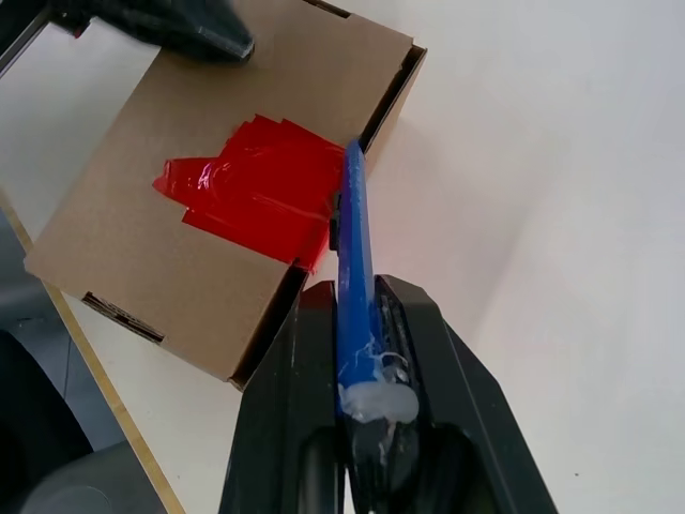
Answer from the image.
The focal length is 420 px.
Input: How far from the camera would you say the blue cutter near (353, 260) is?
Output: Close to 8.4cm.
Input: What's the camera's distance to the surface at (310, 365)?
Output: Maybe 6.5cm.
Input: The surface at (191, 196) or the surface at (413, 344): which one is nearer the camera?
Output: That would be the surface at (413, 344).
Input: Which has more distance from the camera: the surface at (314, 303) or the surface at (471, 239)?
Output: The surface at (471, 239), it's more distant.
